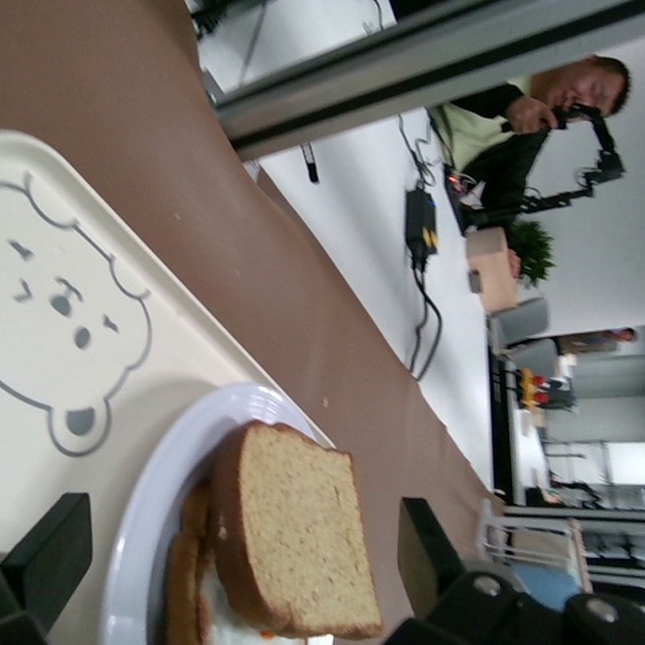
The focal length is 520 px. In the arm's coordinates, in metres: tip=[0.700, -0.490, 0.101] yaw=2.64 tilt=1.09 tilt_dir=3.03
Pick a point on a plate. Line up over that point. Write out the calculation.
Plate: pixel (182, 460)
Spot straight below the gripper: (33, 514)
Gap right in the image ≈ 0.055 m
Gap up in the image ≈ 0.021 m
Image right, in the arm's axes = (cos(yaw), sin(yaw)) = (cos(2.64), sin(2.64)) = (-0.877, 0.481)
Image up, in the arm's axes = (-sin(yaw), cos(yaw)) = (-0.481, -0.877)
Move = gap right × image right + gap up × image up = 0.055 × (-0.877, 0.481) + 0.021 × (-0.481, -0.877) = (-0.058, 0.008) m
Target = tip + move = (0.700, -0.490) + (-0.058, 0.008) = (0.642, -0.482) m
Distance to move = √((-0.058)² + 0.008²) = 0.059 m
Lined up already (within 0.02 m)? 0.059 ≥ 0.02, so no
